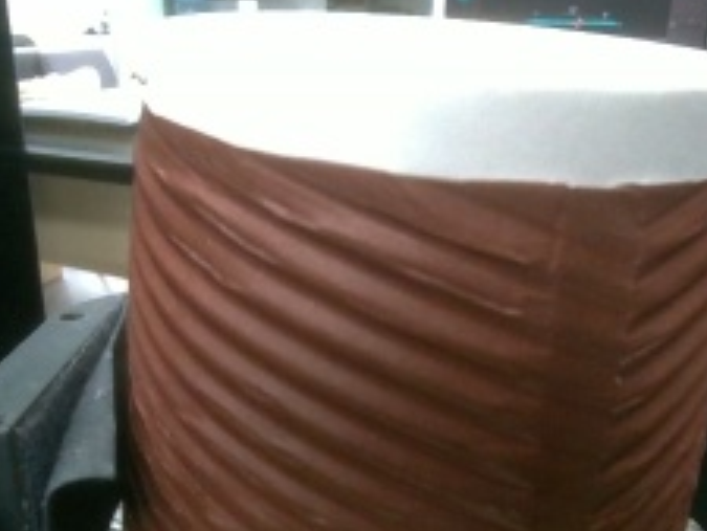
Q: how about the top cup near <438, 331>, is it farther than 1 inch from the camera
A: Yes
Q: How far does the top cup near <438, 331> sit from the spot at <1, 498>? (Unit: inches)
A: 1.8 inches
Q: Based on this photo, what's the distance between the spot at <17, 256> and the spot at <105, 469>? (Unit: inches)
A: 52.7 inches
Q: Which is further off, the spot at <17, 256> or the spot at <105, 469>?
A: The spot at <17, 256>
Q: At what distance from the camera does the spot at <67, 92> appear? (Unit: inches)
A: 72.9 inches
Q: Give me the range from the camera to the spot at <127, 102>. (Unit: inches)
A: 66.5 inches
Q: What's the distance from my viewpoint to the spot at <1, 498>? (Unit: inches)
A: 2.5 inches
